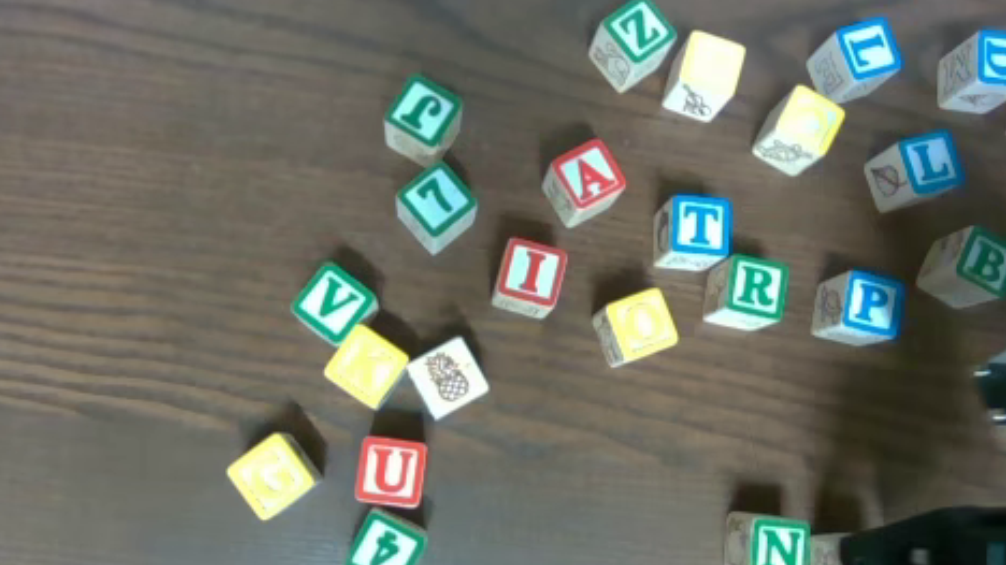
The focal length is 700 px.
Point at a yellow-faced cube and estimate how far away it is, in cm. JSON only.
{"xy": [368, 364], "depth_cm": 33.2}
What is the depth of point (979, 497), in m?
0.382
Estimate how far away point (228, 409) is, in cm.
35.5
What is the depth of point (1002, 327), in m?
0.393
